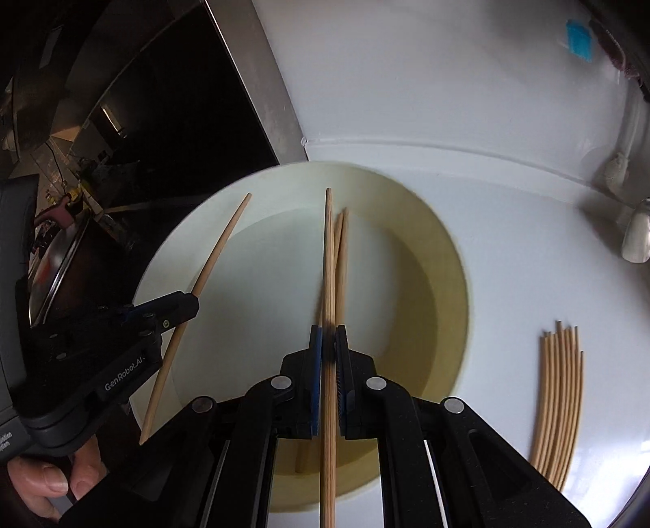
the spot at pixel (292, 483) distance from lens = 12.2 cm
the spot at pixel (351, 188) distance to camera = 22.6 cm
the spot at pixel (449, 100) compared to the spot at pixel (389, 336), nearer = the spot at pixel (389, 336)
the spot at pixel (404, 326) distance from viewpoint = 18.1 cm
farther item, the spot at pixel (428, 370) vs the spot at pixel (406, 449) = the spot at pixel (428, 370)
